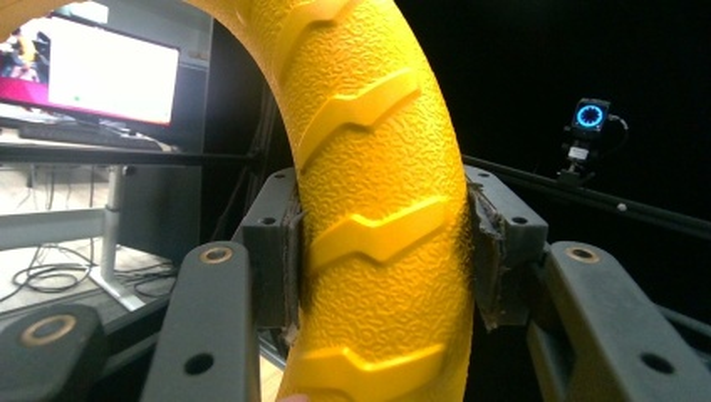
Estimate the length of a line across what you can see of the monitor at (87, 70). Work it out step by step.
Actual size ~ 38.0 cm
Edges: (78, 118), (97, 26)
Apparent size = sqrt((97 - 78)**2 + (118 - 26)**2) = 94 px
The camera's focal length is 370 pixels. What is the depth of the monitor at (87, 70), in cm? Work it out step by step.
Distance = focal length * actual size / apparent size = 370 * 38.0 / 94 = 149.6 cm
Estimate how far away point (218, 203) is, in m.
1.663
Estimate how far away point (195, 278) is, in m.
0.067
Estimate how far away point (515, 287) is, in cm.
8.0
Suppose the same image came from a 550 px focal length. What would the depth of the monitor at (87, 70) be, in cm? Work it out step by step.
Distance = focal length * actual size / apparent size = 550 * 38.0 / 94 = 222.3 cm
